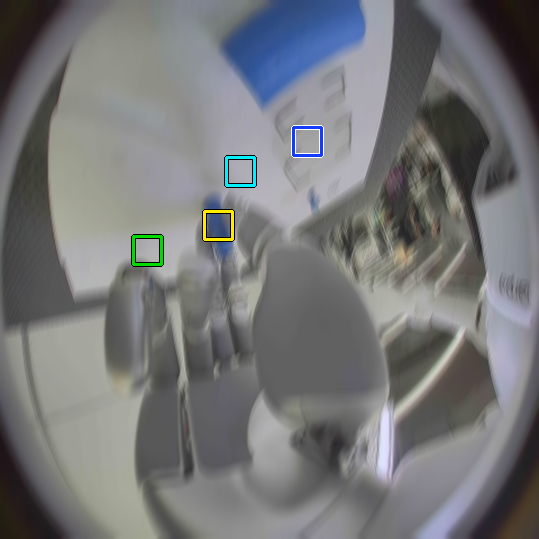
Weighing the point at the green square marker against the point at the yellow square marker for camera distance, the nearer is the point at the yellow square marker.
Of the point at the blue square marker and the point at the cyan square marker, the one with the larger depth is the point at the cyan square marker.
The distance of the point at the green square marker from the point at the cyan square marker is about 5 inches.
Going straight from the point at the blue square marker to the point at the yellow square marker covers 4 inches.
